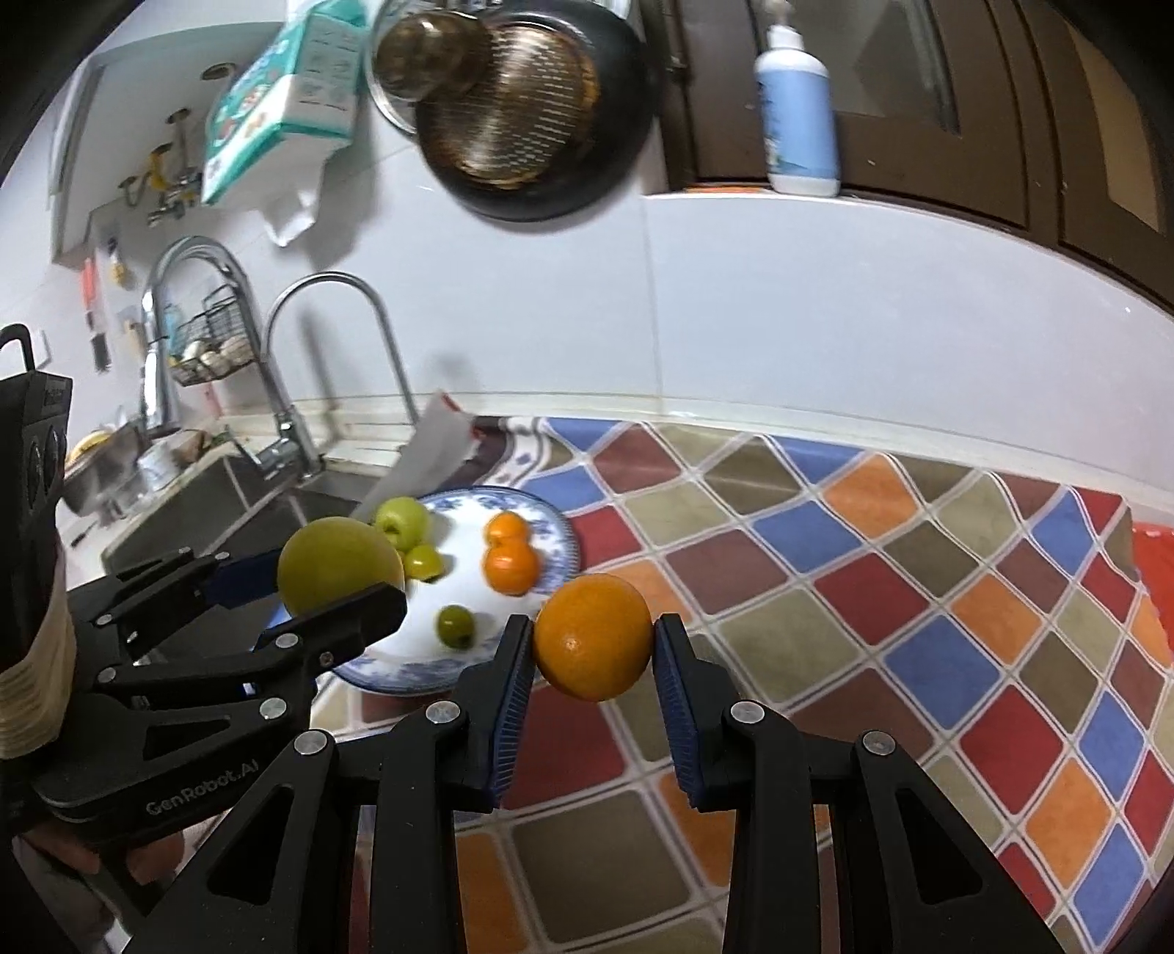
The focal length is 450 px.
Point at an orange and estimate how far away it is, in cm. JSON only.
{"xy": [593, 630], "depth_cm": 10.8}
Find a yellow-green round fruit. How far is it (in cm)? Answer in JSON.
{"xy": [332, 558], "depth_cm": 14.4}
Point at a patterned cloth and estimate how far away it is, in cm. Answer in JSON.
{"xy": [972, 614], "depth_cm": 22.9}
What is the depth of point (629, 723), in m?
0.225
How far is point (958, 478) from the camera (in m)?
0.295
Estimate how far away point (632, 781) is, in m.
0.197
